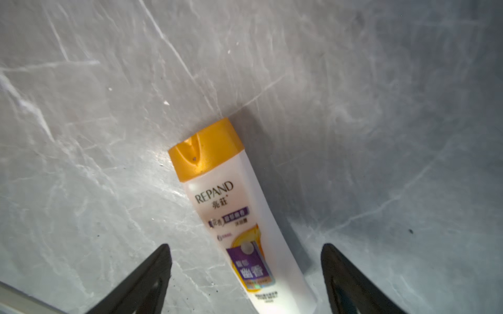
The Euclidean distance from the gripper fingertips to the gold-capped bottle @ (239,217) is 1.9 centimeters.
